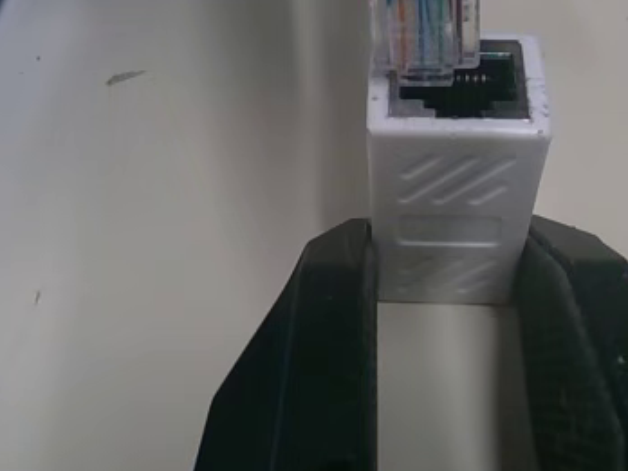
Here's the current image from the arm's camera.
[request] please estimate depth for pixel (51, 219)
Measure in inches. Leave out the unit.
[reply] 4.6
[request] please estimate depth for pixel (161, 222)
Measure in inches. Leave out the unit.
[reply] 4.5
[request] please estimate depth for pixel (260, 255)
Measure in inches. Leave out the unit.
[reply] 4.3
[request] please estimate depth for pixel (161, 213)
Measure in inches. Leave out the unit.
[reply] 4.5
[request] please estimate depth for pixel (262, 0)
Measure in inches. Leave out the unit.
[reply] 5.8
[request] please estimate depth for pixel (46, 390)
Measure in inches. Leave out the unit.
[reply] 4.0
